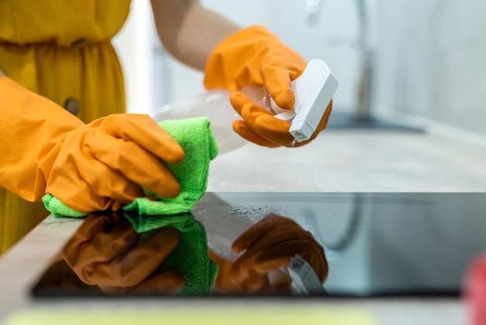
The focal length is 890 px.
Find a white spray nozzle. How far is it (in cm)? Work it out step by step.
Pixel: (309, 99)
Endpoints: (293, 138), (324, 62)
Span in the image = √((324 - 293)² + (138 - 62)²) = 82 px
Physical span ≈ 8.9 cm
Depth = focal length × physical span / span in the image = 890 × 8.9 / 82 = 96.6 cm
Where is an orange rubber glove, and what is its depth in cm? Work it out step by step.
Pixel: (262, 71)
Endpoints: (237, 32), (286, 145)
Span in the image = √((286 - 237)² + (145 - 32)²) = 123 px
Physical span ≈ 16.3 cm
Depth = focal length × physical span / span in the image = 890 × 16.3 / 123 = 117.9 cm
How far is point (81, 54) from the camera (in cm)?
131.5
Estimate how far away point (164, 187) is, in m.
0.927
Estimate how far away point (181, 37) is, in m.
1.441
